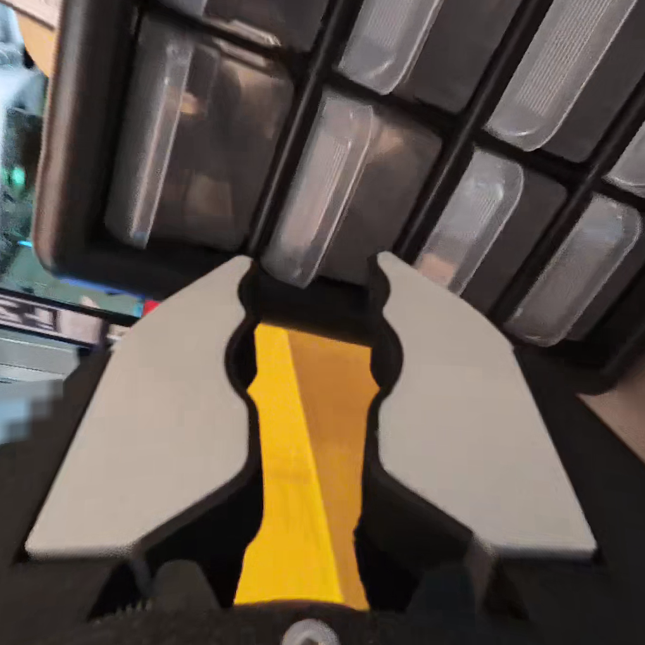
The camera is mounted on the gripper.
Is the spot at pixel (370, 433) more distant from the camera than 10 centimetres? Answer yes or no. No.
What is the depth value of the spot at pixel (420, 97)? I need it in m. Roughly 0.136 metres.
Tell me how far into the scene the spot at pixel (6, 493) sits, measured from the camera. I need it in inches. Roughly 2.7 inches.
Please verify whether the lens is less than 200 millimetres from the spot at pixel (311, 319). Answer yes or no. Yes.
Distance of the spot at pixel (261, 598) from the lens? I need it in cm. Roughly 37.2 centimetres.
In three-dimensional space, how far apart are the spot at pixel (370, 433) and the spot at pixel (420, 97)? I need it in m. Roughly 0.099 metres.
